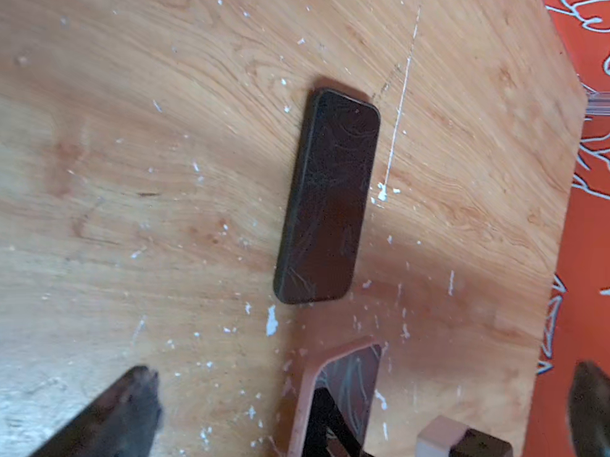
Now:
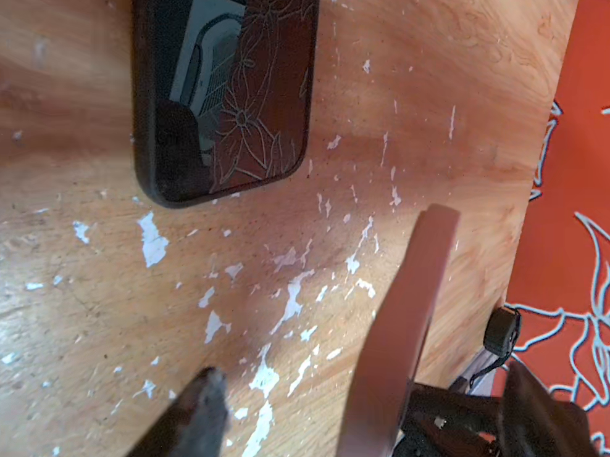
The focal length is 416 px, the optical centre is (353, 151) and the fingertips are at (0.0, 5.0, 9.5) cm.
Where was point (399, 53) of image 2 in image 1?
[411, 232]
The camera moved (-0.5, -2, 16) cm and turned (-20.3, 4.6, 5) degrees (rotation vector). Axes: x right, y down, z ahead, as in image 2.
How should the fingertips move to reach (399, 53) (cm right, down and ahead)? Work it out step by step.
Same point in image 1: (411, 232)
Lens distortion: small, but non-square pixels can throw off triangulation
Depth ≈ 25.5 cm
Right of the camera ≈ 2.8 cm
Down from the camera ≈ -5.6 cm
Offset = (right, down, depth) − fingertips = (2.8, -5.6, 25.5) − (0.0, 5.0, 9.5) = (2.8, -10.6, 16.0) cm
Would closing now pinch that exact spot? no
